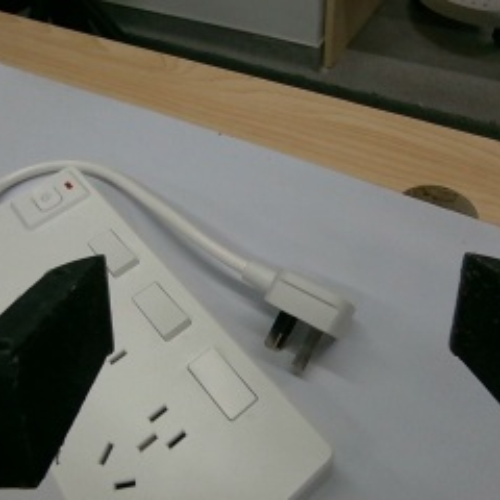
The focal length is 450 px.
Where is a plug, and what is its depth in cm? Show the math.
Pixel: (309, 305)
Opposite edges: (246, 267), (321, 336)
Apparent size = √((321 - 246)² + (336 - 267)²) = 102 px
Actual size ≈ 4.7 cm
Distance from the camera = focal length · actual size / apparent size = 450 · 4.7 / 102 = 20.7 cm
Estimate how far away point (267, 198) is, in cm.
27.3
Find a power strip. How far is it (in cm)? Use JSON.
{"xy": [190, 432], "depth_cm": 17.0}
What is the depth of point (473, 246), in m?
0.240
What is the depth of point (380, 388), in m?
0.199
